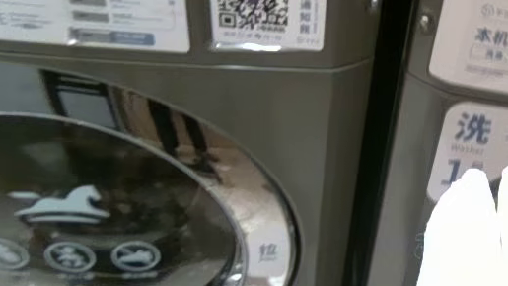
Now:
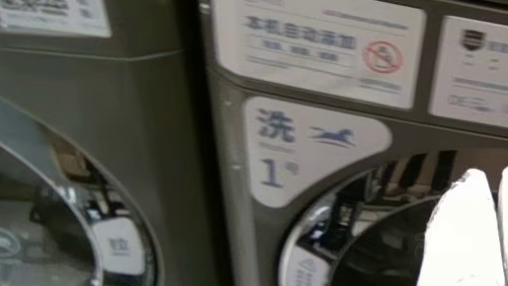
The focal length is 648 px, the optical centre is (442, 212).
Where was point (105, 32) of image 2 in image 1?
[317, 45]
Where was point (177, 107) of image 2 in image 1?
[357, 113]
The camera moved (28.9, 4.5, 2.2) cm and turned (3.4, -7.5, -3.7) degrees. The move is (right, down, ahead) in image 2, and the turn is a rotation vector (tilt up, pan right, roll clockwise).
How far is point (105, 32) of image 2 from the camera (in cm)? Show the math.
Same point in image 1: (317, 45)
Lens distortion: small
Without the rotation = (317, 45) rotated by (-3.4, 7.5, 3.7) degrees = (414, 83)
Disparity in x = 414 - 105 = 309 px
Pixels from centre = 414 - 442 = -28 px
Depth = (focal length × move right - pixels from centre × move ahead) / disparity = (648 × 28.9 - (-28) × 2.2) / 309 = (18727.2 - (-61.6)) / 309 = 18788.8 / 309 = 60.8 cm
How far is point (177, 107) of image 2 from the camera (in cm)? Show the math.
Same point in image 1: (357, 113)
Lens distortion: small
Without the rotation = (357, 113) rotated by (-3.4, 7.5, 3.7) degrees = (448, 150)
Disparity in x = 448 - 177 = 271 px
Pixels from centre = 448 - 442 = 6 px
Depth = (focal length × move right - pixels from centre × move ahead) / disparity = (648 × 28.9 - 6 × 2.2) / 271 = (18727.2 - 13.2) / 271 = 18714 / 271 = 69.1 cm
